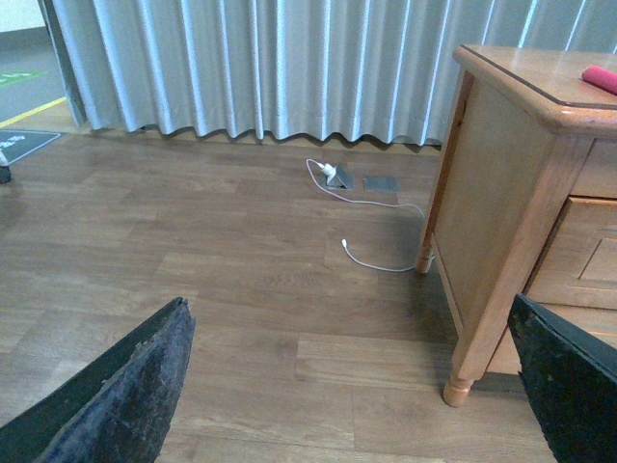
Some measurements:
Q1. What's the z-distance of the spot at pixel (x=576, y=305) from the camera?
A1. Approximately 0.503 metres.

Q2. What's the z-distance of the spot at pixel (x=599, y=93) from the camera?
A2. Approximately 0.405 metres.

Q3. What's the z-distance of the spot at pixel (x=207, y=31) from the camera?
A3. Approximately 1.477 metres.

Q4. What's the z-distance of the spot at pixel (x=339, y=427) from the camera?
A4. Approximately 0.639 metres.

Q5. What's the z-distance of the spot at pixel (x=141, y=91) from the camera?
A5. Approximately 1.628 metres.

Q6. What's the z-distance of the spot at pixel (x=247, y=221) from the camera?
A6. Approximately 1.180 metres.

